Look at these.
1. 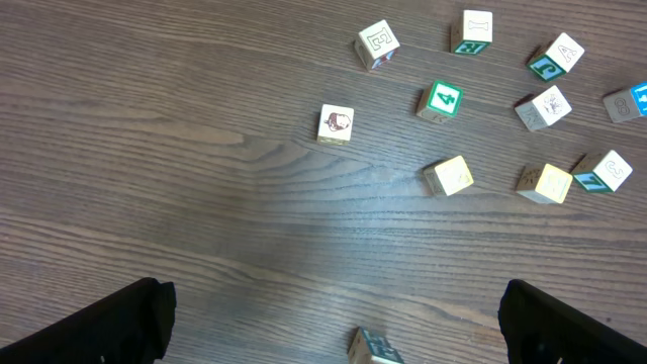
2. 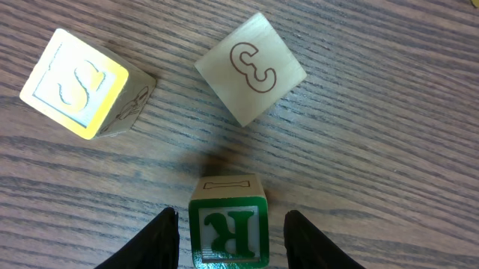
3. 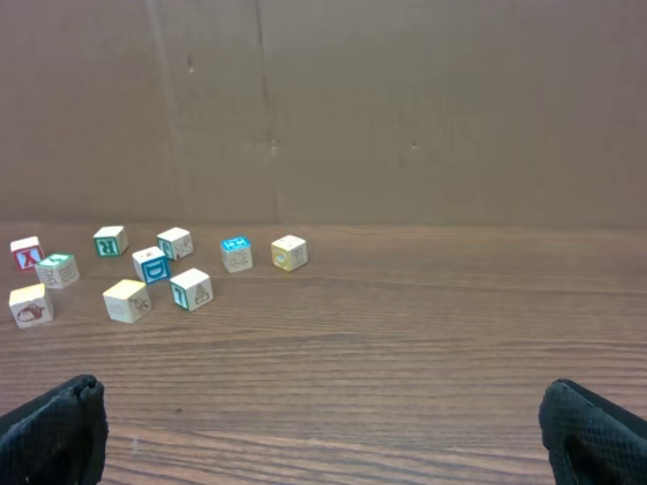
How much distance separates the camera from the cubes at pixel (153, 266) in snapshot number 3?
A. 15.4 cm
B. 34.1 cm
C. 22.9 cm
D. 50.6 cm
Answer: D
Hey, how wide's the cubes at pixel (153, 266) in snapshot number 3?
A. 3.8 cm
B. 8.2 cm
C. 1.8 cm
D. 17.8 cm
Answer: A
